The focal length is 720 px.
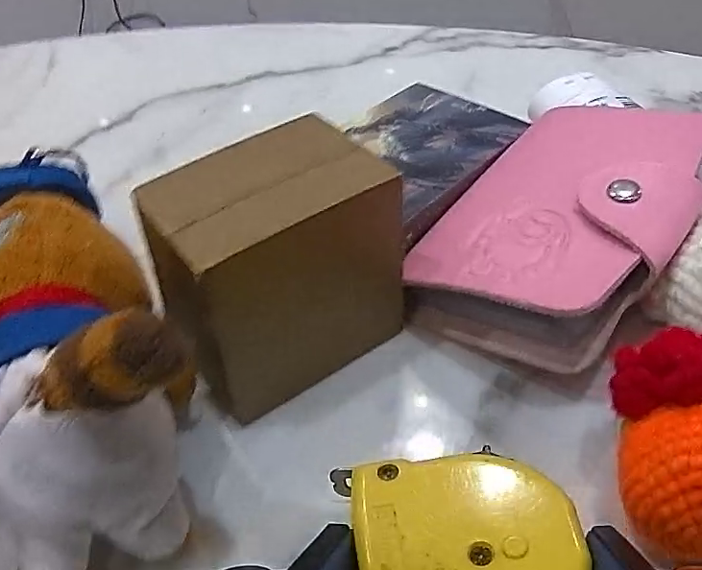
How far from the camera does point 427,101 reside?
0.908ft

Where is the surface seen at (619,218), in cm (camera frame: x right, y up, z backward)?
(7.2, 1.9, -18.6)

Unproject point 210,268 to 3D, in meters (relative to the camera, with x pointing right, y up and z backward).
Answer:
(-0.031, 0.004, -0.158)

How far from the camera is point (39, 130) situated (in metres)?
0.34

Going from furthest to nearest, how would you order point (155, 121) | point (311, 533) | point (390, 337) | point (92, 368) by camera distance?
1. point (155, 121)
2. point (390, 337)
3. point (311, 533)
4. point (92, 368)

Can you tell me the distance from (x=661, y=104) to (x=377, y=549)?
0.28 m

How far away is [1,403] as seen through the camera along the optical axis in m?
0.13

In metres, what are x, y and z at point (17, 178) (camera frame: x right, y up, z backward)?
(-0.103, 0.035, -0.203)

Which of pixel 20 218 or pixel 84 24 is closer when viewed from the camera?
pixel 20 218

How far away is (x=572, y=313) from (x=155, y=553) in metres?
0.12

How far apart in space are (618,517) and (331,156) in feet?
0.39

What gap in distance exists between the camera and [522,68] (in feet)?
1.16

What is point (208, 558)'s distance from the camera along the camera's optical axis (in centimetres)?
16.8

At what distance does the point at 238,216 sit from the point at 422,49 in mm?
238

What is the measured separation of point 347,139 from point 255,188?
0.03 m

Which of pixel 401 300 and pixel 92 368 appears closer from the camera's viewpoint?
pixel 92 368

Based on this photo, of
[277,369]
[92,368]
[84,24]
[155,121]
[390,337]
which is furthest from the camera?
[84,24]

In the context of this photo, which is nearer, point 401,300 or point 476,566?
point 476,566

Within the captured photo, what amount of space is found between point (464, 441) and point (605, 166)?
94mm

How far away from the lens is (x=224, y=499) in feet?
0.59

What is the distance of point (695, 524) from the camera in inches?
5.22

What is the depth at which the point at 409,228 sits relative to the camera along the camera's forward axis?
22.1 cm

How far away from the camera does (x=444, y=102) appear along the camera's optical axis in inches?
10.88
